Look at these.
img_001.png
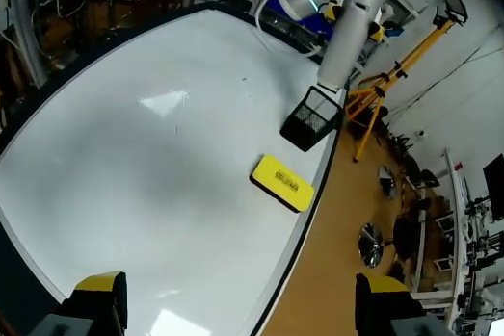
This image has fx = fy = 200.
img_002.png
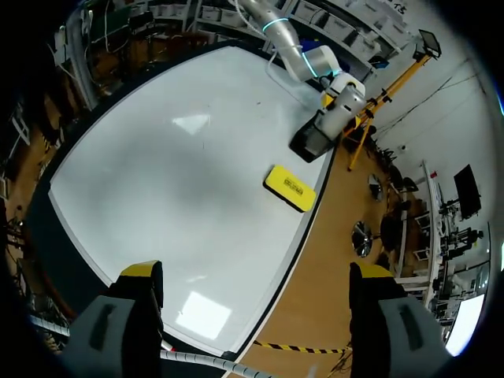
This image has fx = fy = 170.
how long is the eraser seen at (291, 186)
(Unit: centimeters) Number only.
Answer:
11.3
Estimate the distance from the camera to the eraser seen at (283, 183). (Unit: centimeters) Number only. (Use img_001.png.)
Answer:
32.7
